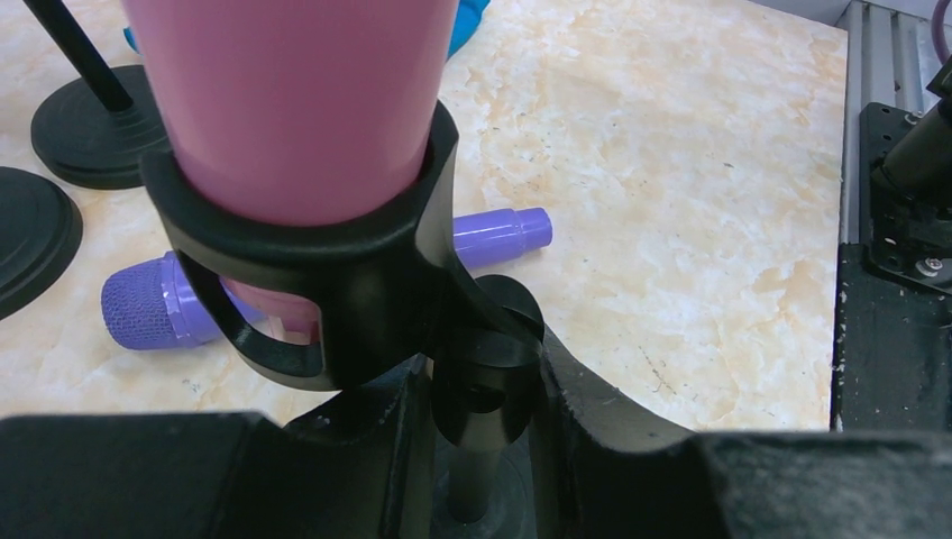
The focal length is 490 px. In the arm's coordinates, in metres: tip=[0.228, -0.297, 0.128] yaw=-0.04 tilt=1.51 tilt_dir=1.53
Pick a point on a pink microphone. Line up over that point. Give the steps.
Pink microphone: at (295, 87)
Going straight down, the gripper lands at: (471, 446)
Gap right in the image ≈ -0.025 m
Gap up in the image ≈ -0.027 m, ignoring height (the point only appears above the landing spot because of the viewpoint)
Image right, in the arm's axes = (cos(yaw), sin(yaw)) = (cos(-0.04), sin(-0.04)) = (0.999, -0.040)
Image up, in the arm's axes = (-sin(yaw), cos(yaw)) = (0.040, 0.999)
Move = gap right · image right + gap up · image up = -0.025 · (0.999, -0.040) + (-0.027) · (0.040, 0.999) = (-0.026, -0.026) m
Goal = tip + move = (0.228, -0.297) + (-0.026, -0.026) = (0.202, -0.323) m
Length of the move = √((-0.026)² + (-0.026)²) = 0.037 m
Lined up before the move (within 0.02 m)? 0.037 ≥ 0.02, so no
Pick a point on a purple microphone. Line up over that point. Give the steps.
Purple microphone: at (156, 317)
Going straight down, the gripper lands at: (471, 446)
Gap right in the image ≈ -0.147 m
Gap up in the image ≈ 0.040 m
Image right, in the arm's axes = (cos(yaw), sin(yaw)) = (cos(-0.04), sin(-0.04)) = (0.999, -0.040)
Image up, in the arm's axes = (-sin(yaw), cos(yaw)) = (0.040, 0.999)
Move = gap right · image right + gap up · image up = -0.147 · (0.999, -0.040) + 0.040 · (0.040, 0.999) = (-0.145, 0.046) m
Goal = tip + move = (0.228, -0.297) + (-0.145, 0.046) = (0.083, -0.251) m
Length of the move = √((-0.145)² + 0.046²) = 0.152 m
Lined up before the move (within 0.02 m)? 0.152 ≥ 0.02, so no
